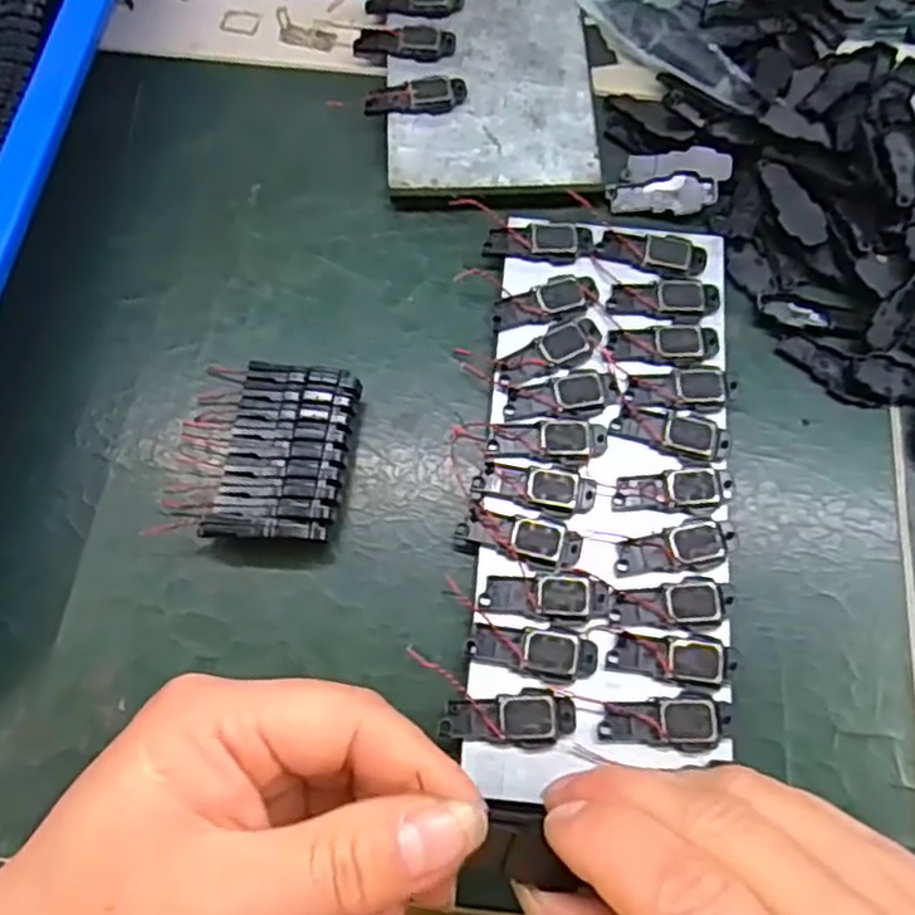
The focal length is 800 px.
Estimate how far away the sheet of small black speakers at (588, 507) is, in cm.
26.4
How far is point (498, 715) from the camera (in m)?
0.234
